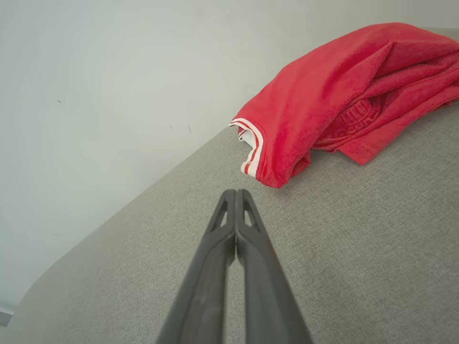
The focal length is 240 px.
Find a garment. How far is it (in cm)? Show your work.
Location: (349, 95)
Edge pixels: (241, 166), (450, 38)
Size in the image = √((450 − 241)² + (166 − 38)²) = 245 px
Real size ≈ 21.1 cm
Distance = focal length × real size ÷ size in the image = 240 × 21.1 ÷ 245 = 20.7 cm
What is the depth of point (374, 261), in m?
0.161
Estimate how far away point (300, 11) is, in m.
0.518
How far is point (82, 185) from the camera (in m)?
0.638
